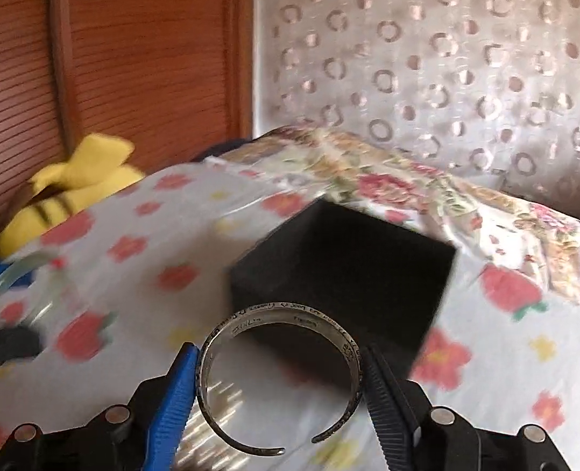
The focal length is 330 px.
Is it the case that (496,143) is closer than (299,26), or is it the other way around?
(496,143)

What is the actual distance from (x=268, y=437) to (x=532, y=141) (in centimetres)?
203.4

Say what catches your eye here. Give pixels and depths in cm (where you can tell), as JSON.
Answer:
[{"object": "open black box", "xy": [335, 271], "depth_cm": 28.4}, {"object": "open silver cuff bracelet", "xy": [346, 344]}]

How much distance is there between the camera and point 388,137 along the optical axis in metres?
1.947

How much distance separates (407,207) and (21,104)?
1105 mm

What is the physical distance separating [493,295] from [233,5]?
126.8cm

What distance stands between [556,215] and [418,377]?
1.225m

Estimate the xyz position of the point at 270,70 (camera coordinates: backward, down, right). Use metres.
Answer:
(-2.075, -1.135, -0.122)

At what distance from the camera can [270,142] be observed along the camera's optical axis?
1271 millimetres

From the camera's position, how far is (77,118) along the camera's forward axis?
695 millimetres

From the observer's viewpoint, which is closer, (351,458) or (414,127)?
(351,458)

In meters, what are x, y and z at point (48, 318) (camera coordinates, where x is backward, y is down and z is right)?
(-0.225, 0.067, -0.209)

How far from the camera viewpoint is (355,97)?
1.918 meters

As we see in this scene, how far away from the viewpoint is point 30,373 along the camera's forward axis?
177mm

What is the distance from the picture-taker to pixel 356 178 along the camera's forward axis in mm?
1106

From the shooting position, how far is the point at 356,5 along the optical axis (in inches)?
62.70

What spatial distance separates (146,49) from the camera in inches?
32.08

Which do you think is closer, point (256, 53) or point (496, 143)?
point (496, 143)
